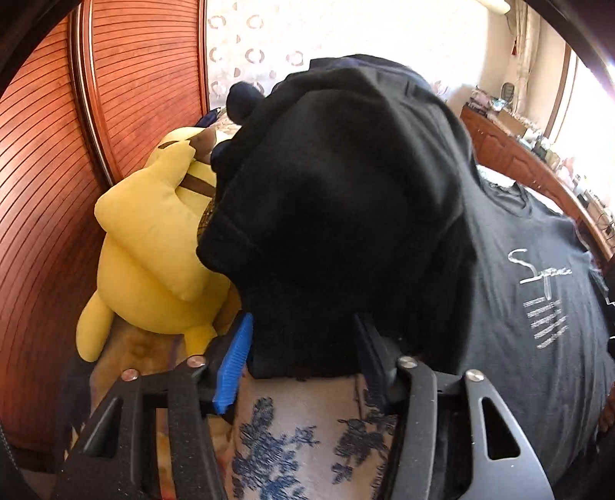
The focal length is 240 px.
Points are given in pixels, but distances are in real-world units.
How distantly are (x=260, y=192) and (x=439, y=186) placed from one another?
8.6 centimetres

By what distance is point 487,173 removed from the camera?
0.956 feet

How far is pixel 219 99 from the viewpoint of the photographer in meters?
1.511

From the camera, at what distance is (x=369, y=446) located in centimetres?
8.4

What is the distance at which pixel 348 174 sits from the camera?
10.0 cm

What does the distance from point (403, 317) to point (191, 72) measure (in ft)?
3.464

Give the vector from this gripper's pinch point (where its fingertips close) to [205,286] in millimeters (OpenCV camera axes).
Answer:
(-110, -4, 119)

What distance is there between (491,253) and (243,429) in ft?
0.626

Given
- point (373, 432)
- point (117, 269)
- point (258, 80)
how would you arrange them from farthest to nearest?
point (258, 80) > point (117, 269) > point (373, 432)

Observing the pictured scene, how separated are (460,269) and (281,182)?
9.3cm

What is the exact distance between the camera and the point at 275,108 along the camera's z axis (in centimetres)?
10.5

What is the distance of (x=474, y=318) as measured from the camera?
0.091 metres

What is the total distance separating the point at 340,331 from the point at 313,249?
42 mm

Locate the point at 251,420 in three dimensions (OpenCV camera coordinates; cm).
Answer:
(-2.4, 7.4, 8.9)

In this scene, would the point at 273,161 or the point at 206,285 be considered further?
the point at 206,285

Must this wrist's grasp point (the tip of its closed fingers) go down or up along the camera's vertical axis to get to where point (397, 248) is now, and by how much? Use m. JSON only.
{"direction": "up", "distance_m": 0.040}

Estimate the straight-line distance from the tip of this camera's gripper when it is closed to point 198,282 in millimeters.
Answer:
157

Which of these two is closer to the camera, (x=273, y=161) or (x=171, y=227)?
(x=273, y=161)

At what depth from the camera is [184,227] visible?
245 mm

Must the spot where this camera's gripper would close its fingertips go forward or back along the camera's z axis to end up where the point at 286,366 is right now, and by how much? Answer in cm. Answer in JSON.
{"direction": "back", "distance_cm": 2.6}

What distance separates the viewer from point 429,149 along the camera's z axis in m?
0.104

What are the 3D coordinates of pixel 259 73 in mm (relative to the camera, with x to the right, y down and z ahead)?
(-329, -1403, 1369)

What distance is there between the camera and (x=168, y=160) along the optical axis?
26.9cm

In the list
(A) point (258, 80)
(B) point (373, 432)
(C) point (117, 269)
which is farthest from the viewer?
(A) point (258, 80)

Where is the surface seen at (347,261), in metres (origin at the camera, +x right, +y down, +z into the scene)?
(0.020, 0.001, 0.106)

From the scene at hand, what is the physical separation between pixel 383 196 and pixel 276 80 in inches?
74.32

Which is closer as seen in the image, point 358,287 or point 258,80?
point 358,287
